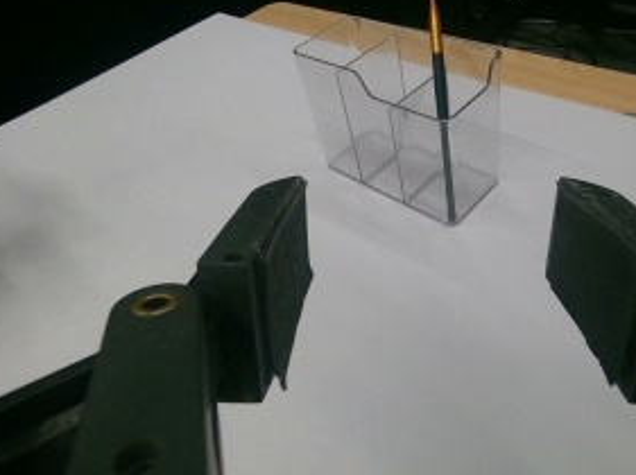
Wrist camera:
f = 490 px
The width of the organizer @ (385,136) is 13.2 cm.
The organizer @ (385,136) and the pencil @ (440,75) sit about 5.2 cm from each other.
